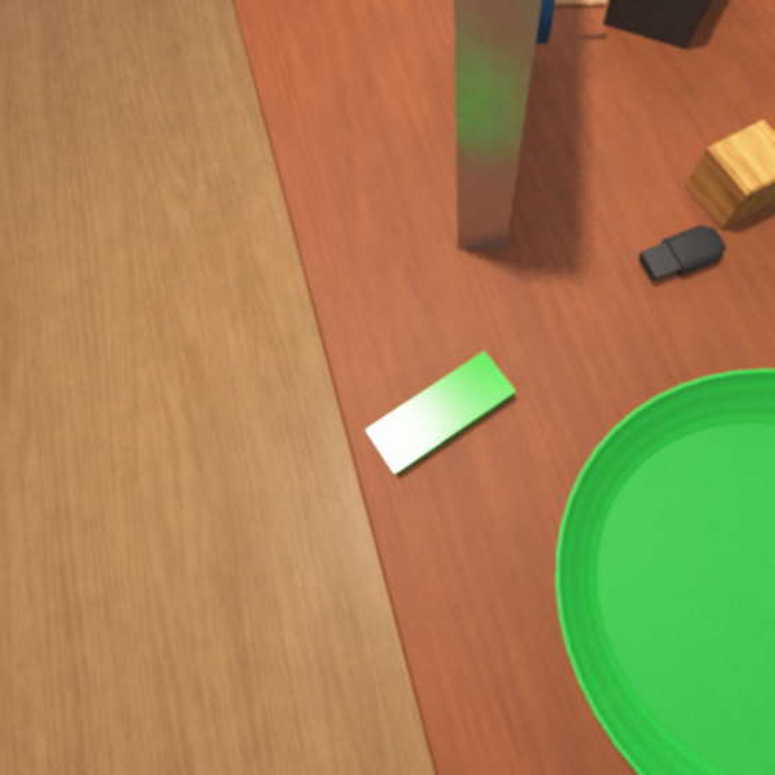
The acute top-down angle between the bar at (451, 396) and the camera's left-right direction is 33°.
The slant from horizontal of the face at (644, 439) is 40°.
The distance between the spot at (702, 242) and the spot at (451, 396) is 6 inches.
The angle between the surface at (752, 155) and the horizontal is 0°.
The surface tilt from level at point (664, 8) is 90°.
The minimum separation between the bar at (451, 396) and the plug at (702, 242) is 4 inches.
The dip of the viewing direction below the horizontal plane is 72°.
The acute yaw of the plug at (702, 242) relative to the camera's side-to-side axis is 20°.
